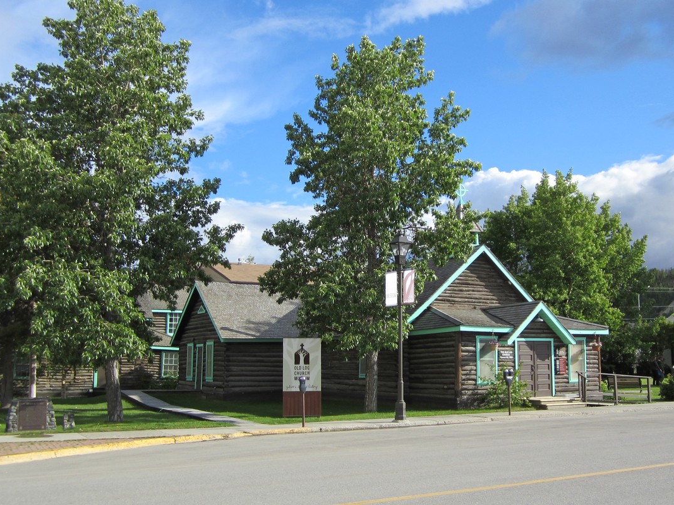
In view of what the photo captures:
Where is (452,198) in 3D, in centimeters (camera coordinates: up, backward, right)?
(181, -2213, 387)

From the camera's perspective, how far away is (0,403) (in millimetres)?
27231

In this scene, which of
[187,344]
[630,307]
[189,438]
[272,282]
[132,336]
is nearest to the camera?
[189,438]

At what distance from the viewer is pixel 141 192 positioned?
20.0 m

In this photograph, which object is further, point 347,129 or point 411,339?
point 411,339

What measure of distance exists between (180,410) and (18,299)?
685cm

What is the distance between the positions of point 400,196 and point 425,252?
2.11m

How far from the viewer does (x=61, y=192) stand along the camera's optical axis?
61.6ft

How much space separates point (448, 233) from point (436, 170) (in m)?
2.17

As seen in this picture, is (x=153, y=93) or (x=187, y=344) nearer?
(x=153, y=93)

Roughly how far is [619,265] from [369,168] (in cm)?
2982

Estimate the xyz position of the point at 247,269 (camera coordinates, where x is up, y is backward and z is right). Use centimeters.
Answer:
(-155, -6130, -827)

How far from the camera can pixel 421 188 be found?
70.5 ft

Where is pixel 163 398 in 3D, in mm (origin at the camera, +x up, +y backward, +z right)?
(-6861, -30973, -8119)

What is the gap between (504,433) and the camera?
15279 mm

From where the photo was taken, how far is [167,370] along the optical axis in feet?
129

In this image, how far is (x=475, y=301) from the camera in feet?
91.0

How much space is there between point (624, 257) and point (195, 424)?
1438 inches

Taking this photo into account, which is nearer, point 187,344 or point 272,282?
point 272,282

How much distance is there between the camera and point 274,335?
30.9 metres

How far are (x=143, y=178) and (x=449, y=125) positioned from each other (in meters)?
10.2

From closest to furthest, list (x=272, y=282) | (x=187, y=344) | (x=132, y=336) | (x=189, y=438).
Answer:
(x=189, y=438) → (x=132, y=336) → (x=272, y=282) → (x=187, y=344)

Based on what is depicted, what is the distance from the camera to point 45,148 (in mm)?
18629
